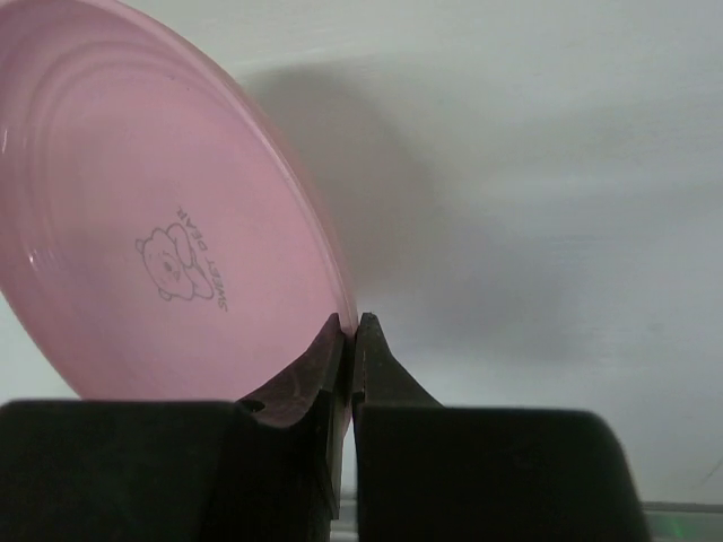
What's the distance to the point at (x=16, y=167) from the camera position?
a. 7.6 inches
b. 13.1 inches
a
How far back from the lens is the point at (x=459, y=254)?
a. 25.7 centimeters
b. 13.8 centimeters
a
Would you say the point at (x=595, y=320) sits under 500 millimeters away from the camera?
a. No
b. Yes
b
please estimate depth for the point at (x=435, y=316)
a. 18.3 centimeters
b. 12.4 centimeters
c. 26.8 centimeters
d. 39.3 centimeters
c
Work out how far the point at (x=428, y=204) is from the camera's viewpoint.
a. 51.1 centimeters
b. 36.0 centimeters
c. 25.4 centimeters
c
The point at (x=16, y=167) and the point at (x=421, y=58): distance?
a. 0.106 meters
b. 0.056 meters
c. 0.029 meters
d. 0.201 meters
d
